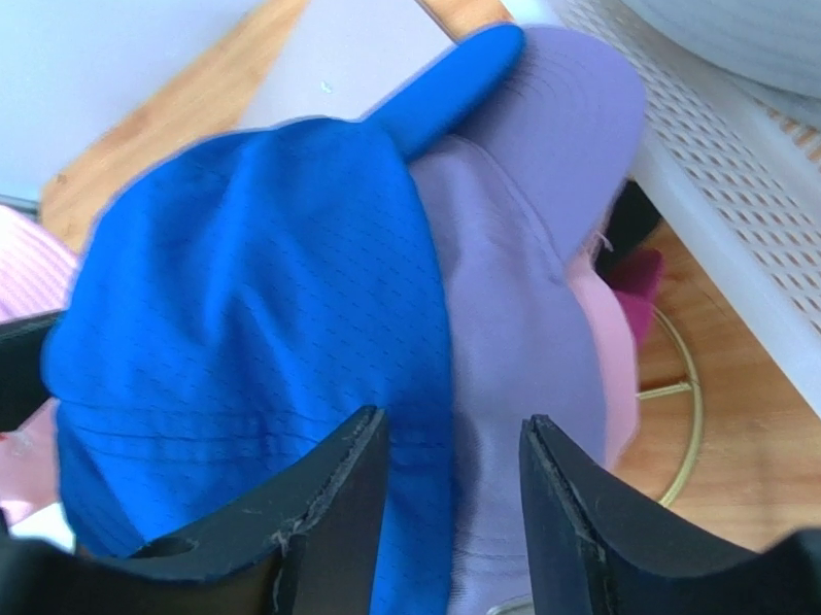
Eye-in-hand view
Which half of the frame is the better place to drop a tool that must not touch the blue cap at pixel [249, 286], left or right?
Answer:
right
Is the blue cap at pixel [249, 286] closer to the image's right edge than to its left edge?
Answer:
no
